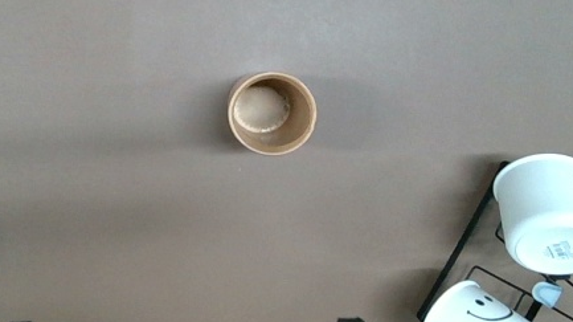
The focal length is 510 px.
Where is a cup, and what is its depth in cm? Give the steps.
Position in the image: (556, 229)
Edge pixels: (537, 155), (567, 274)
Size in pixels = sqrt((567 - 537)**2 + (274 - 155)**2) = 123 px
Real size ~ 11.7 cm
Depth = focal length * real size / size in pixels = 510 * 11.7 / 123 = 48.5 cm
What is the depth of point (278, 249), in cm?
62.8
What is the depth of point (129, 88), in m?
0.599
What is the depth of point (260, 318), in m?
0.641
